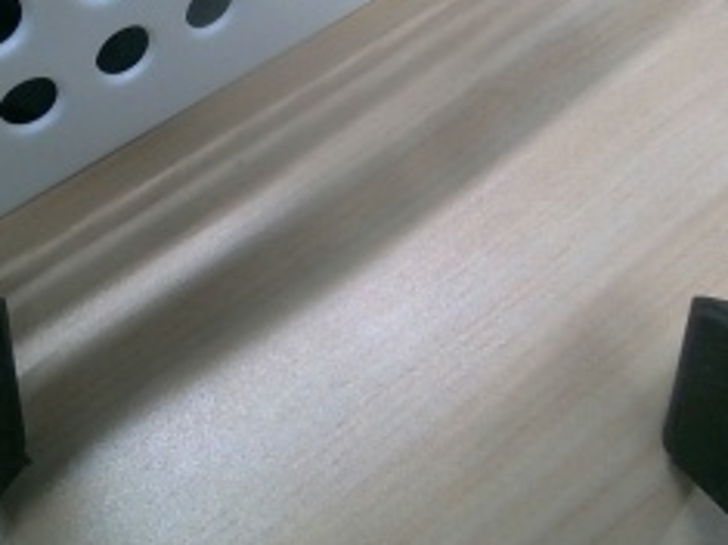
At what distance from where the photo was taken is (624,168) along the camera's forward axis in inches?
4.86

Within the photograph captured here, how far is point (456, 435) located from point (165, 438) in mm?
42

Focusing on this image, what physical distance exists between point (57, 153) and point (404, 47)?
0.067 metres

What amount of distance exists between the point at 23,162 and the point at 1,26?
0.98 inches

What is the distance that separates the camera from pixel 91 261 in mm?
104

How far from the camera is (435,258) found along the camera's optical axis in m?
0.112

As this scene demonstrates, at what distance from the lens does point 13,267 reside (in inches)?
4.00

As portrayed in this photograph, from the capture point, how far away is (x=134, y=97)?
10.1 centimetres

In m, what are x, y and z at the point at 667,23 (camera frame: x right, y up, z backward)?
(0.058, 0.048, -0.139)

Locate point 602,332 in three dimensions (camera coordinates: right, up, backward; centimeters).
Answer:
(3.6, -0.9, -11.0)

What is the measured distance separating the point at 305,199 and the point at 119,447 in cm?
5.0

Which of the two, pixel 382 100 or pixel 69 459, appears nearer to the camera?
pixel 69 459

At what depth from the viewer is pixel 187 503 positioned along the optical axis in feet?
0.299

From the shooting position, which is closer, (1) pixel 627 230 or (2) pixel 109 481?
(2) pixel 109 481

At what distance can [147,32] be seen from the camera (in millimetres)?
93

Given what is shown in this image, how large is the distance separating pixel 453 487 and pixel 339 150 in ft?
0.192

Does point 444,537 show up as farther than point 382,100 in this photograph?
No

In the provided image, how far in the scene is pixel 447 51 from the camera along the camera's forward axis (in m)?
0.130

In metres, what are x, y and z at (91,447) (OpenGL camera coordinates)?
(-0.039, -0.025, -0.092)

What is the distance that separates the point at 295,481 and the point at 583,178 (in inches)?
2.80

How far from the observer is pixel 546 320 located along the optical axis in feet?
0.359
